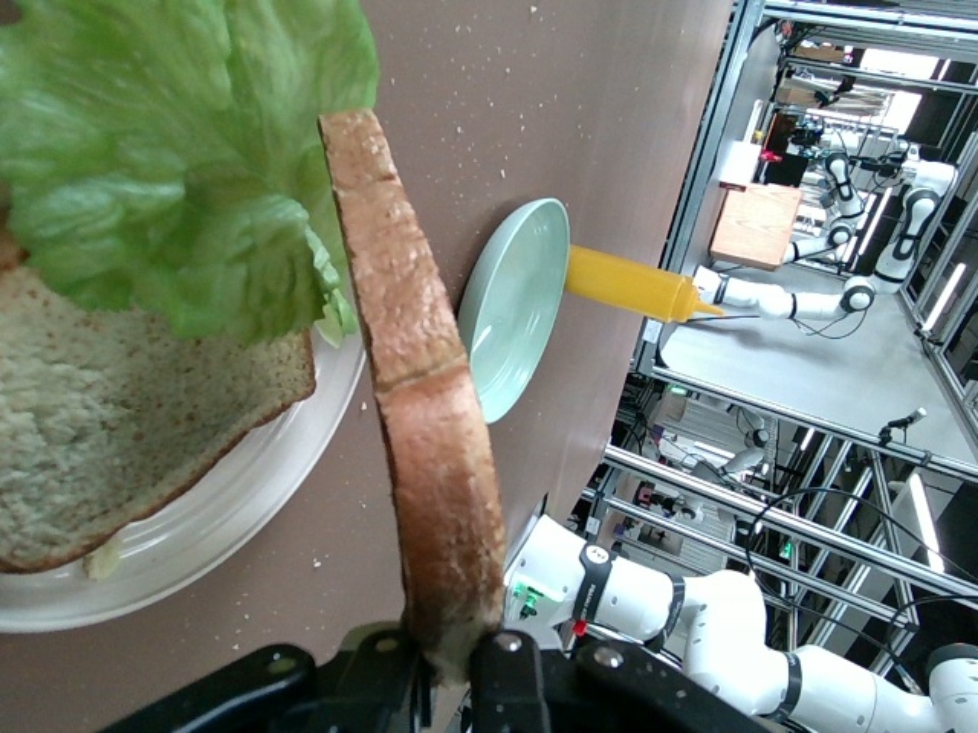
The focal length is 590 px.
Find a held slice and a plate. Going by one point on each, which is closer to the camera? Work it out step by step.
Held slice: pixel (420, 411), depth ~ 9.8 cm
Plate: pixel (214, 519), depth ~ 25.2 cm
Compare the depths: 9.8 < 25.2
Closer: held slice
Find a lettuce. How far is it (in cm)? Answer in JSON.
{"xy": [168, 154], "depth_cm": 14.2}
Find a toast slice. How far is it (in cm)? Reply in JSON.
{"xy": [123, 445], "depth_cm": 19.1}
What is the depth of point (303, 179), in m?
0.16
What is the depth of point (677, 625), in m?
0.94
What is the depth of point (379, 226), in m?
0.12
